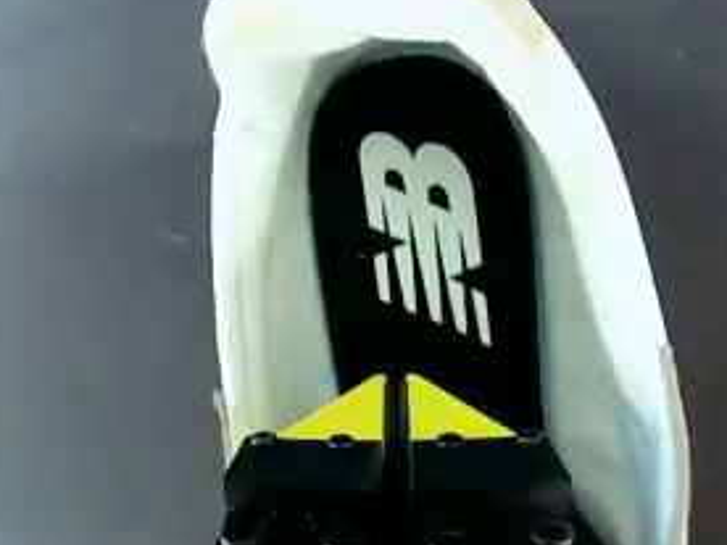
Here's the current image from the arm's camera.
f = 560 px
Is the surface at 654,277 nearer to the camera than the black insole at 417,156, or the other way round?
black insole at 417,156
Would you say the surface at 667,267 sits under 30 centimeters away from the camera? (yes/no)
yes
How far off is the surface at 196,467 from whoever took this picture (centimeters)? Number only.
21.9
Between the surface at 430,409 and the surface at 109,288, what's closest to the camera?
surface at 430,409
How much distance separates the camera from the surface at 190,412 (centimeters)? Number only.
21.7
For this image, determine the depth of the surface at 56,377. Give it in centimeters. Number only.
23.8
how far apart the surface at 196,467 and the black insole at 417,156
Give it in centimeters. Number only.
16.6
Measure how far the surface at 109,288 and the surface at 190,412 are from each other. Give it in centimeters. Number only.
6.3
